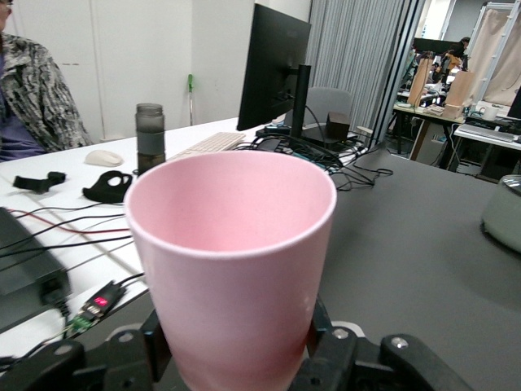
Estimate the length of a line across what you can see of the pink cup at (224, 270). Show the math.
Physical size ≈ 5.4 cm
Edges: (145, 270), (321, 270)
Size in pixels = 321 − 145 = 176 px
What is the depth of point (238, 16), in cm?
225.5
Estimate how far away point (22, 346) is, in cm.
39.9
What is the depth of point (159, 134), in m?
0.781
